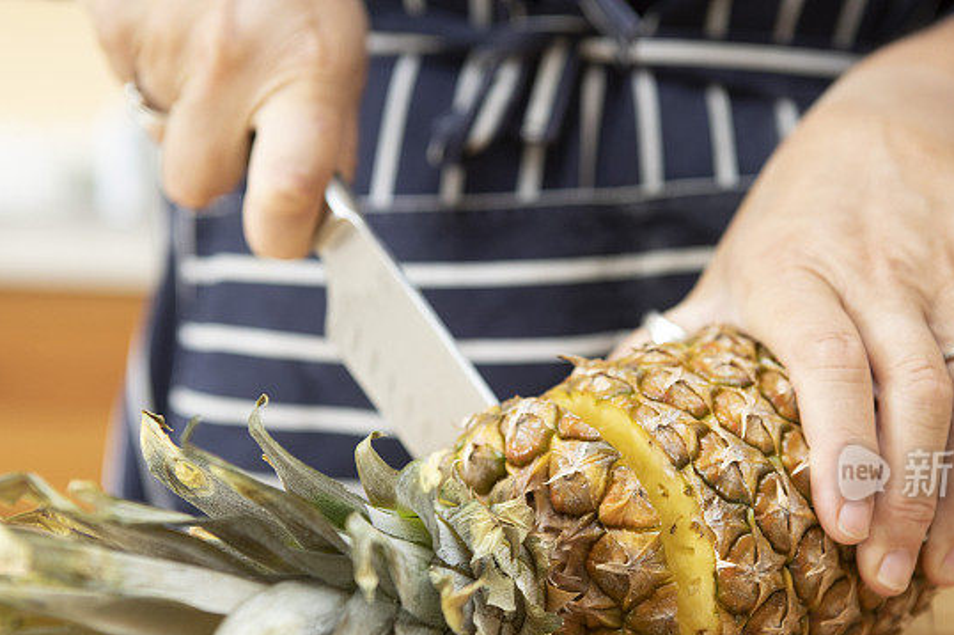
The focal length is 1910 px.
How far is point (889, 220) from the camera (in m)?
0.575
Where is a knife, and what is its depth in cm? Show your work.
Location: (392, 334)
Endpoints: (325, 192), (449, 440)
Apparent size = √((449 − 325)² + (440 − 192)²) = 277 px
True size ≈ 9.0 cm
Distance = focal length × true size / apparent size = 1910 × 9.0 / 277 = 62.1 cm
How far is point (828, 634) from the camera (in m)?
0.539
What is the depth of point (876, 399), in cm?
54.8
